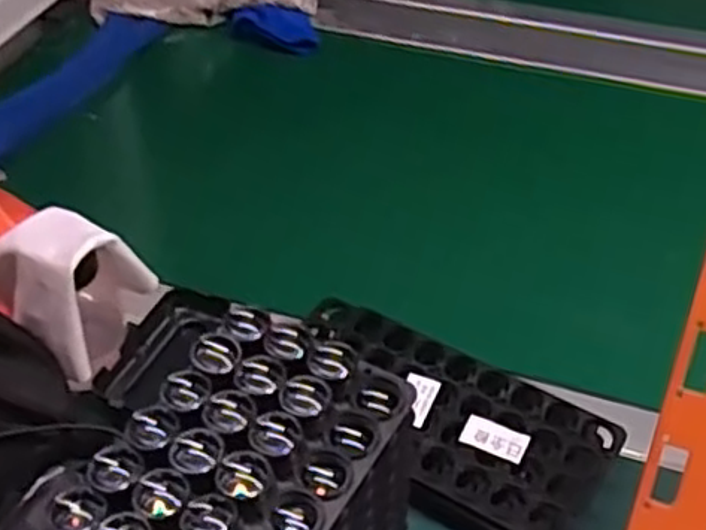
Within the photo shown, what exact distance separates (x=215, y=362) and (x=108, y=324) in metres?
0.202

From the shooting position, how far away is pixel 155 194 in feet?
3.645

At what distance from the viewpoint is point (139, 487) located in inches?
14.19

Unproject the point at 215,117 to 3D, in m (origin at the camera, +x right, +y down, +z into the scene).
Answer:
(-0.150, -0.159, 0.995)

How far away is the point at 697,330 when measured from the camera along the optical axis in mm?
441

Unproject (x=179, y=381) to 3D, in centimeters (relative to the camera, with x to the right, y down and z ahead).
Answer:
(-7.6, 5.2, 39.3)

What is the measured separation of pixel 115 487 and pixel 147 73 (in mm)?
710

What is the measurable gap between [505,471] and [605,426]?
7.3cm

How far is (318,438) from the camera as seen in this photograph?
390 millimetres

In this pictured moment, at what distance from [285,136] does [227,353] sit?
22.32 inches

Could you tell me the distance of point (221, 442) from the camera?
1.220 ft

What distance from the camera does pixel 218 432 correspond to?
380 mm

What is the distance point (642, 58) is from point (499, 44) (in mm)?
144

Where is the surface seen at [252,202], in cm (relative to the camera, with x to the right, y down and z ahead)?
(-11.0, -6.7, 100.0)

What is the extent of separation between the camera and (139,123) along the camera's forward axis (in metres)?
1.057

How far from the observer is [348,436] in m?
0.396

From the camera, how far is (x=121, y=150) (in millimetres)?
1085
